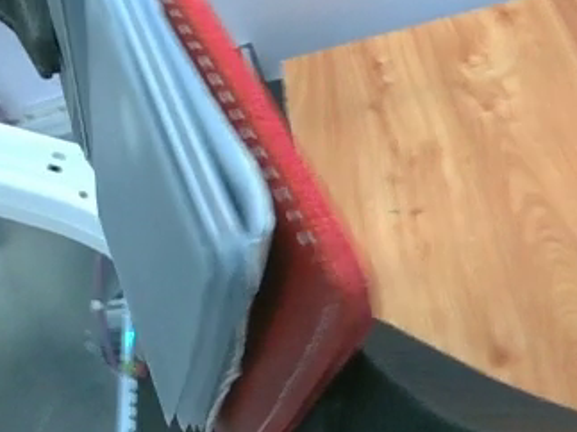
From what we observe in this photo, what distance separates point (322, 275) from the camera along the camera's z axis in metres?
0.09

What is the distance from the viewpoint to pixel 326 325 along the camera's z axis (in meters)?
0.09

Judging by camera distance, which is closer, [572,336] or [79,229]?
[79,229]

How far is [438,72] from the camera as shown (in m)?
0.71

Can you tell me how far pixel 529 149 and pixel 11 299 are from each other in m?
0.44

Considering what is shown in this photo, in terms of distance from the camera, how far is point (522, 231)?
1.937 feet

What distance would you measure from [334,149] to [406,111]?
2.69 inches

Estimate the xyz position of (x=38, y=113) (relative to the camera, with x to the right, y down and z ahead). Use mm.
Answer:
(-279, -115, 822)

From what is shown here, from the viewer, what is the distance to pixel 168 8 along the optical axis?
0.328 ft

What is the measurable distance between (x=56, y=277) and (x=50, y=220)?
7.33 inches

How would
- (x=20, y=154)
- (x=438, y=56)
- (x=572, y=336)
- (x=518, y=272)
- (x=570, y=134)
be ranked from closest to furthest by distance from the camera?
(x=20, y=154) → (x=572, y=336) → (x=518, y=272) → (x=570, y=134) → (x=438, y=56)

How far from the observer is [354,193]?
2.114 feet

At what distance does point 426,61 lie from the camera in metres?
0.72

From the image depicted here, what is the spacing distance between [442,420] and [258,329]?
32mm

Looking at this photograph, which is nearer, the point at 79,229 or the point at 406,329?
the point at 79,229

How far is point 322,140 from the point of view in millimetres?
690

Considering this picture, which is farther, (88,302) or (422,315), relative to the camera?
(88,302)

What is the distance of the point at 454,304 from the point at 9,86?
0.51m

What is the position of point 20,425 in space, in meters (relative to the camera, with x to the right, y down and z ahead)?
(-0.207, 0.164, 0.576)

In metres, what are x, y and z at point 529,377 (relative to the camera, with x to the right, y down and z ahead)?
(0.145, 0.100, 0.526)

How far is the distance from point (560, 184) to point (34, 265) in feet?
1.42

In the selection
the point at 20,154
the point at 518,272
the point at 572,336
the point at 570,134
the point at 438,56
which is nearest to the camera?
the point at 20,154

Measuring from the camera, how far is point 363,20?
781mm
